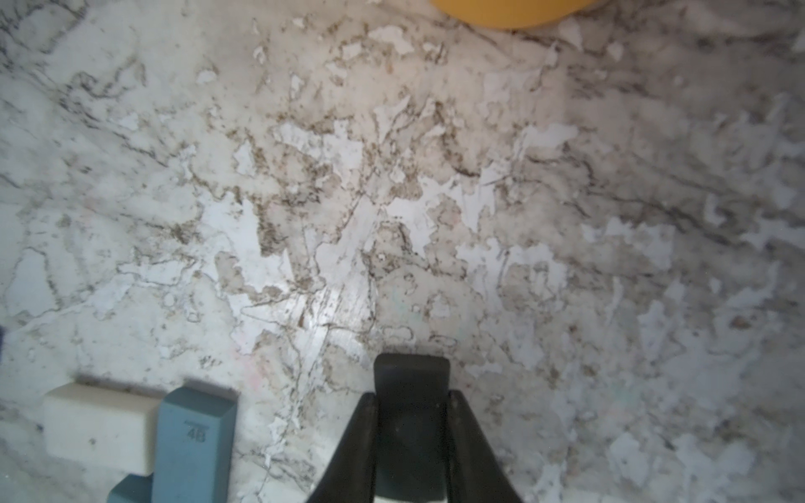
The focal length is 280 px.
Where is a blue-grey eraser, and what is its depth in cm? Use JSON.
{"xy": [197, 416], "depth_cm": 10.1}
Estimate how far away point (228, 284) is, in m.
0.10
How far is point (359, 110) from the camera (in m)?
0.09
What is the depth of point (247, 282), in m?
0.10
